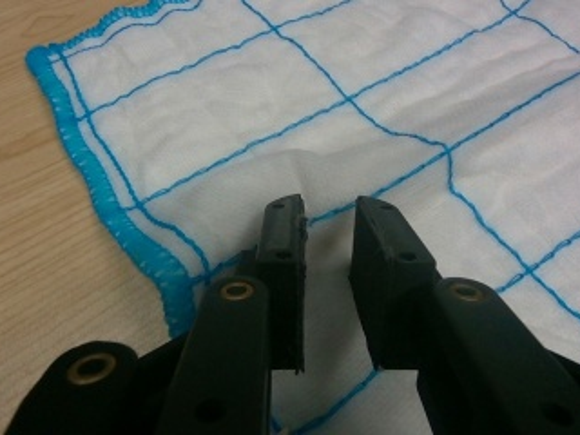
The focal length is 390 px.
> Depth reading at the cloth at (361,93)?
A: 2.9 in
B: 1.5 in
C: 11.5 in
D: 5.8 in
D
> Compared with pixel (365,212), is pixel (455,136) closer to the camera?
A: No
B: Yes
A
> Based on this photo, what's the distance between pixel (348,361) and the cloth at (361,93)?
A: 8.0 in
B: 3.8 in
B
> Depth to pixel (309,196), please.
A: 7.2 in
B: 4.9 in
B
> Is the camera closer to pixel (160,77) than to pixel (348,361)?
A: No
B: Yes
A
